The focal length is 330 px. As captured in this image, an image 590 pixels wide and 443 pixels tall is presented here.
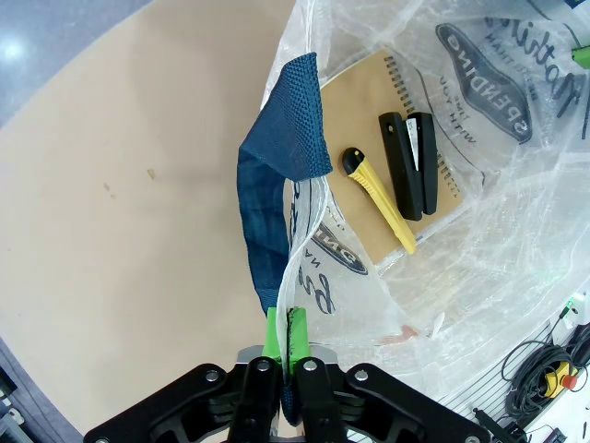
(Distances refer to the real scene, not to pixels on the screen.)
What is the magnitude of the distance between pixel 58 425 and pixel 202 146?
6.595ft

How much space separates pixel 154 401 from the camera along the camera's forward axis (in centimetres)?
7.9

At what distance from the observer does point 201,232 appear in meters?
0.361

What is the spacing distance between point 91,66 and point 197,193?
204 millimetres

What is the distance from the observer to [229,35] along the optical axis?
0.334 meters

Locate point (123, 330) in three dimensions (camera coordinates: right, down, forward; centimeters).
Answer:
(-20.1, 12.4, 36.0)

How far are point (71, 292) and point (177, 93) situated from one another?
0.875ft

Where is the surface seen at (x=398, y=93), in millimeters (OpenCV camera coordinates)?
(108, -132, 297)

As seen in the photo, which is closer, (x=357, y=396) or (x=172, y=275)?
(x=357, y=396)

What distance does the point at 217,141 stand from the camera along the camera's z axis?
35.0 cm

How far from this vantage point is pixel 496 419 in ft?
1.801

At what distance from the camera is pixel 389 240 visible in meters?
0.329

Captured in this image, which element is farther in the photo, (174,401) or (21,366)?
(21,366)

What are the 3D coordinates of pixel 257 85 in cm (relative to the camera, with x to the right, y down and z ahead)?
(-3.4, -15.9, 34.8)

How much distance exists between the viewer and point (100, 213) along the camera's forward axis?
33.9cm

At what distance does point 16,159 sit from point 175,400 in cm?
40.3

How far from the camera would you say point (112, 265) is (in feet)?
1.143

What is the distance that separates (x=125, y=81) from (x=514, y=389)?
873mm

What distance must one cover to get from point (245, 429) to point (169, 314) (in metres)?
0.327

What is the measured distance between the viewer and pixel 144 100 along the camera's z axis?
0.330 meters
